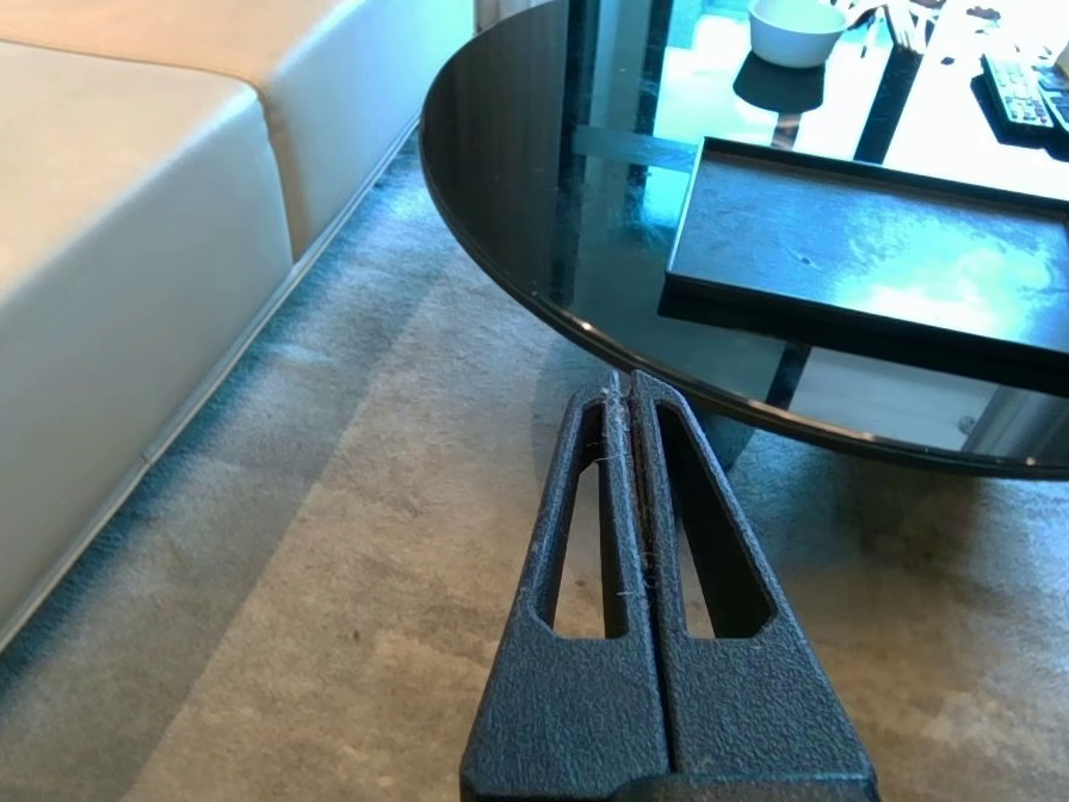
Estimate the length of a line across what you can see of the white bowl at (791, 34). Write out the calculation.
Physical size ≈ 10.6 cm
Opposite edges: (751, 34), (841, 34)
Apparent size = 841 − 751 = 90 px
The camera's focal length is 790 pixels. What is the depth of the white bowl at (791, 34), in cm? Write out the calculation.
Distance = focal length × physical size / apparent size = 790 × 10.6 / 90 = 93.0 cm
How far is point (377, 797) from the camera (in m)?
0.779
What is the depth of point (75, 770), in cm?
78.3
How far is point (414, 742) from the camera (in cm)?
81.7
